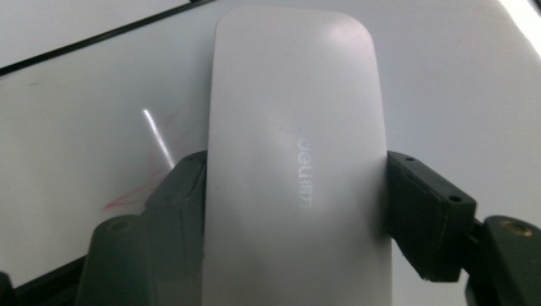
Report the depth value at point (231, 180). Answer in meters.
0.084
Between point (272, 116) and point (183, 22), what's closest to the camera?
point (272, 116)
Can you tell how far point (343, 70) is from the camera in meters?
0.096
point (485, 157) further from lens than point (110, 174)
Yes.
